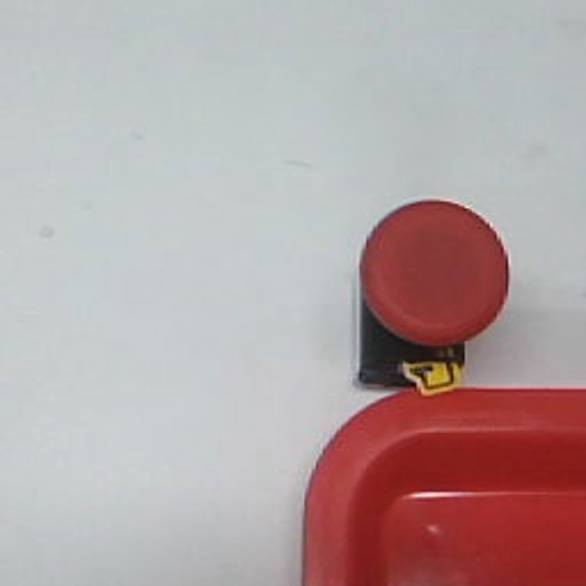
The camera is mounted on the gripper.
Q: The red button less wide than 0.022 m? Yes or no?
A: no
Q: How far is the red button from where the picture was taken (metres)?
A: 0.286 m
